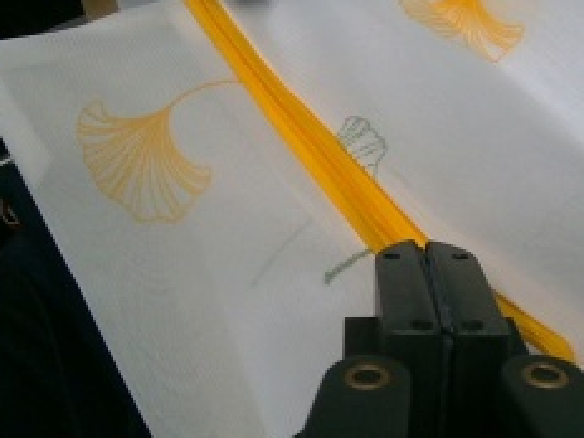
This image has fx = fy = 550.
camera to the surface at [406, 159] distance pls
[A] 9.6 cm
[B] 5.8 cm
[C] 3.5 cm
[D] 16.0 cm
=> [D]
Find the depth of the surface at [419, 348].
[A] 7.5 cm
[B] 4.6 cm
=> [A]
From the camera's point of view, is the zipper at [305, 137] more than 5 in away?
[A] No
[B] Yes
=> [B]
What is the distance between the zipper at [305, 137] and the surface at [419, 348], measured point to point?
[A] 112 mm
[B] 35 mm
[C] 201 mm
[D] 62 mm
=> [A]
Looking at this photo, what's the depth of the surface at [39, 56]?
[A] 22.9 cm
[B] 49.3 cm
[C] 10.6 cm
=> [A]
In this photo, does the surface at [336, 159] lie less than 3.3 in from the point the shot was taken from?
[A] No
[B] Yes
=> [A]
